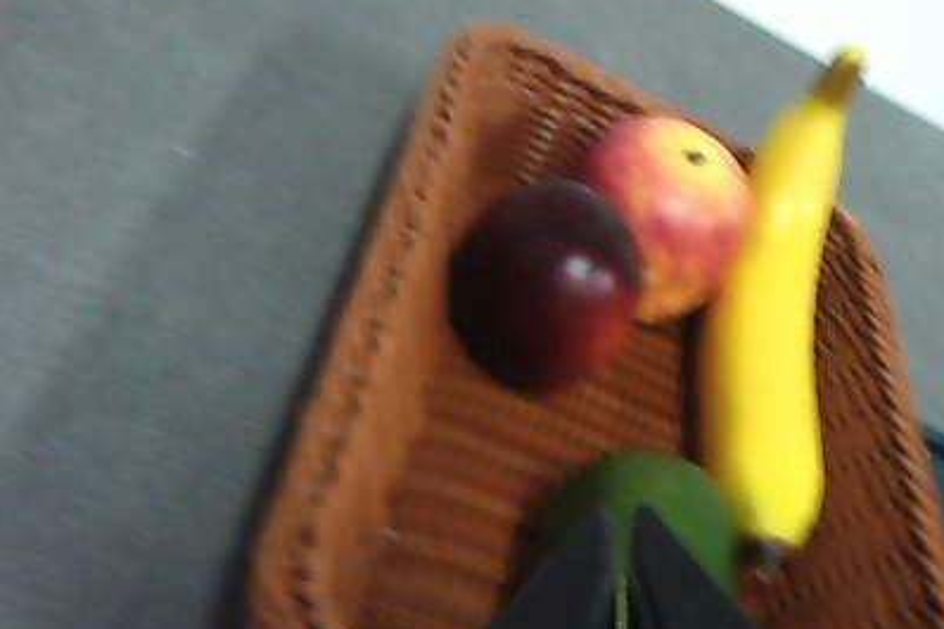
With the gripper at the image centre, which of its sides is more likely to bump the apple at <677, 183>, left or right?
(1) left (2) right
(2) right

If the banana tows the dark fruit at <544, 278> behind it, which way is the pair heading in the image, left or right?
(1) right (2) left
(1) right

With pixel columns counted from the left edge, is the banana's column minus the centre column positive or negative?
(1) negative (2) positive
(2) positive

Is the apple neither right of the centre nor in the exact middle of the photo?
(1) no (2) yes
(1) no

